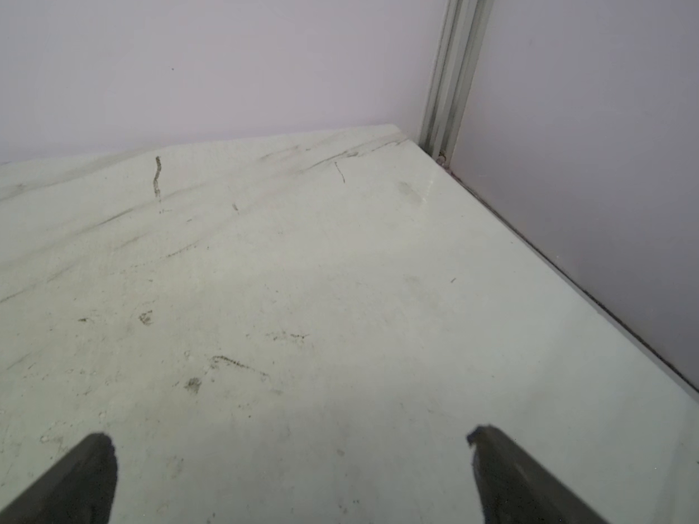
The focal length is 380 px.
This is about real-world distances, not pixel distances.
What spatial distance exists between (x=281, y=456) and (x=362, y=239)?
0.161m

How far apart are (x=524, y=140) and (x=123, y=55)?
37.6 cm

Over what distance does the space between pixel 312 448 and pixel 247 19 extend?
34.0 cm

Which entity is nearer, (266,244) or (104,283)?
(104,283)

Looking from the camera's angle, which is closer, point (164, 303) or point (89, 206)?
point (164, 303)

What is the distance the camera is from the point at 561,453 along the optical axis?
0.201 m

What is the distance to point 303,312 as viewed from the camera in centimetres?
23.6

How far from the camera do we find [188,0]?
301 millimetres

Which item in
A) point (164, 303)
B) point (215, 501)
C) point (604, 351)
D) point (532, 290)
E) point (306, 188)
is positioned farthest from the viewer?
point (306, 188)

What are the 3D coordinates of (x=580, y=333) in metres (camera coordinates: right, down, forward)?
(0.136, 0.039, 0.258)

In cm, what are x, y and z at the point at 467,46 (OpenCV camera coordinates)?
(11.8, -21.2, 40.3)

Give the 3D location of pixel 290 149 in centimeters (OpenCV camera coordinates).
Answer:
(-6.5, -11.2, 38.7)

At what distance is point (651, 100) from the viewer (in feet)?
0.915

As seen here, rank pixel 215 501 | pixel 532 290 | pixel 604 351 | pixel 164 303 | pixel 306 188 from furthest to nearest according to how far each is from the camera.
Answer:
pixel 306 188 > pixel 532 290 > pixel 604 351 > pixel 164 303 > pixel 215 501

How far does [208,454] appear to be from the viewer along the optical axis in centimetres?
17.0

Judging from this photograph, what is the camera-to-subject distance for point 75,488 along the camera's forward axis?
73 mm

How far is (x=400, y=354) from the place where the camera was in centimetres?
22.6

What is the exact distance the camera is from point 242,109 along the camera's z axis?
1.232ft

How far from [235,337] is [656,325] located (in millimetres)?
301

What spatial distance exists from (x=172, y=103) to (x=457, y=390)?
34.0 centimetres

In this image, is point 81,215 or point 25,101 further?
point 25,101

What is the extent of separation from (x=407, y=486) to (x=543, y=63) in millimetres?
327

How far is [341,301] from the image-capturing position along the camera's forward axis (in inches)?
9.74
